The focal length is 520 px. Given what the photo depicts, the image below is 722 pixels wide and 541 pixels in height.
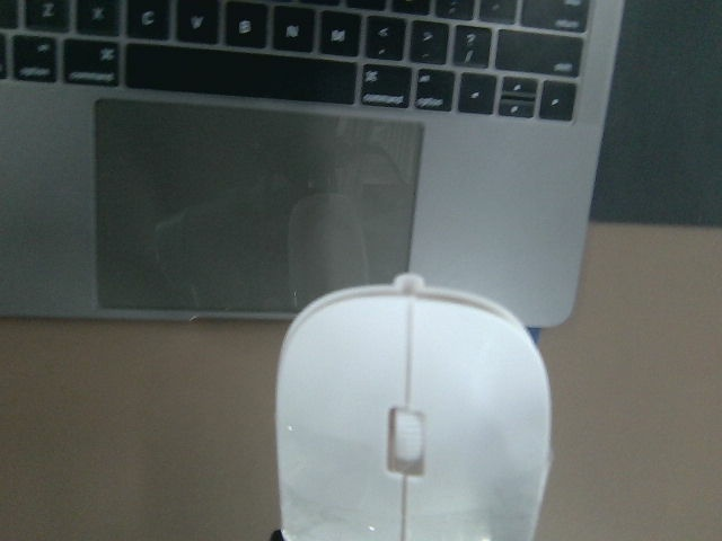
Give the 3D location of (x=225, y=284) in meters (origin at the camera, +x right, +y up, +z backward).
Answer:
(-0.061, -0.005, -0.236)

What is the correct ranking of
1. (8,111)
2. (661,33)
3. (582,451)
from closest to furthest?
(8,111)
(661,33)
(582,451)

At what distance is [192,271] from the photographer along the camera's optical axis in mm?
233

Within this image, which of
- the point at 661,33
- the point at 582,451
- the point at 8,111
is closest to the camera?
the point at 8,111

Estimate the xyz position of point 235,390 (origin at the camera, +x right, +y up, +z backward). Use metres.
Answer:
(-0.059, -0.055, -0.245)

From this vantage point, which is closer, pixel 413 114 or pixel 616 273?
pixel 413 114

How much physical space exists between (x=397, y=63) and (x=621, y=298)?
0.157m

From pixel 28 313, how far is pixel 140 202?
0.072 m

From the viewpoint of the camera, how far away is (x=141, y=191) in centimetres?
22.2

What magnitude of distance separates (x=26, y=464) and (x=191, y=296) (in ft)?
0.364

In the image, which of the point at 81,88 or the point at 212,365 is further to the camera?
the point at 212,365

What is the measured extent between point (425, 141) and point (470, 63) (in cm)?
3.8

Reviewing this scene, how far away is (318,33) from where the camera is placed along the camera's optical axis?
0.705 feet

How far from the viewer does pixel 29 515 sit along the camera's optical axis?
246 mm

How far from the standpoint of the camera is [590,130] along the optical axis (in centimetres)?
24.0

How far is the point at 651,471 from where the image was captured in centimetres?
28.0

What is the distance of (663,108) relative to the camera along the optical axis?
0.798 feet

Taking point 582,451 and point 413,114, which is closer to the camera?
point 413,114

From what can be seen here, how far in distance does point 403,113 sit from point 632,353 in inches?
6.60

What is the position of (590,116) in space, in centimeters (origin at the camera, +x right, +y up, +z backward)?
(10.5, 7.1, -23.8)

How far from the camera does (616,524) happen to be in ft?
0.931

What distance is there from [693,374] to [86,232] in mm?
303

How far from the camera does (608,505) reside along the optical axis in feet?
0.922
